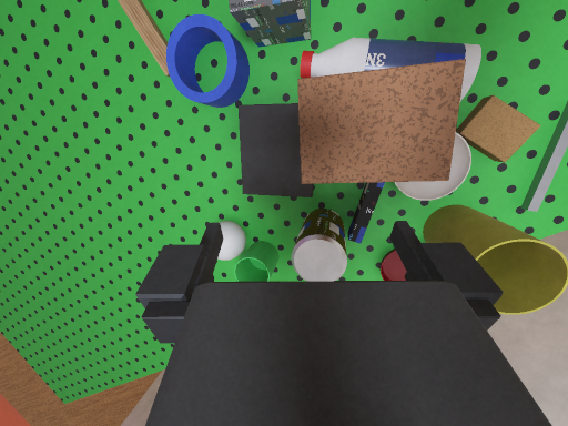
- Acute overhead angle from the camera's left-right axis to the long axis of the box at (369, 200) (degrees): 76
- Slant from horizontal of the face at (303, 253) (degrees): 1
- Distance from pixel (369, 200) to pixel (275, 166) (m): 0.146
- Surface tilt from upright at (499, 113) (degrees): 90
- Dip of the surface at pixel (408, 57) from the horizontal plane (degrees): 14
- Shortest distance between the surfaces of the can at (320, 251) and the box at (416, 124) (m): 0.074
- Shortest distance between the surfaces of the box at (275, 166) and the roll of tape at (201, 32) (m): 0.013
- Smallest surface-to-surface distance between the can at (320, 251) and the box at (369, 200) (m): 0.007
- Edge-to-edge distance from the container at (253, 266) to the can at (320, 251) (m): 0.061
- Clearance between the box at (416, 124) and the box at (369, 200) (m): 0.011
